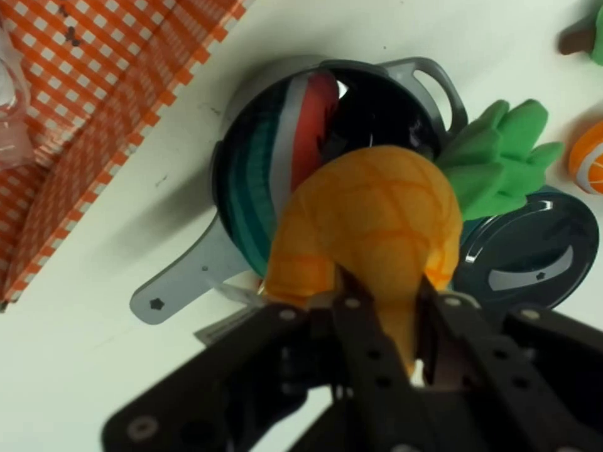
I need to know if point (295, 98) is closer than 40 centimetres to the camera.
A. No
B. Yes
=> B.
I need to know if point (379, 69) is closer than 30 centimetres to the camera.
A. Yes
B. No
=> A.
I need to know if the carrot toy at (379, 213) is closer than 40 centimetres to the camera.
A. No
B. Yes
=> B.
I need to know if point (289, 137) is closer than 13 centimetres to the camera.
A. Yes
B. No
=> B.
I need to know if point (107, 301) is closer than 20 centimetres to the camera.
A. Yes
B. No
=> B.
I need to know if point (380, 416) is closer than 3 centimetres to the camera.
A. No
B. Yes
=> A.
